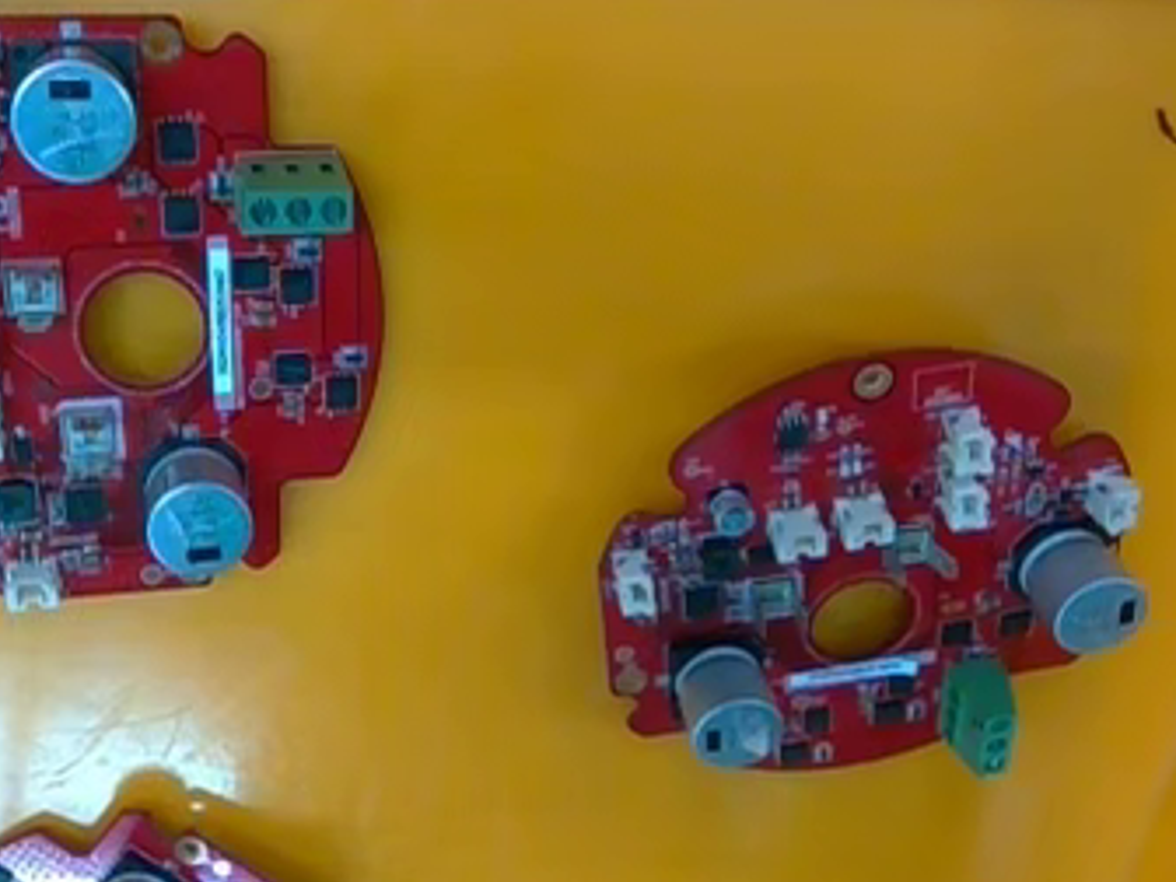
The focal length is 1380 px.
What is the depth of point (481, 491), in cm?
23.7
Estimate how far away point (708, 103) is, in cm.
20.9
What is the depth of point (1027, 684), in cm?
26.4
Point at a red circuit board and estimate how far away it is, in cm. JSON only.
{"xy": [883, 435], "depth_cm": 22.1}
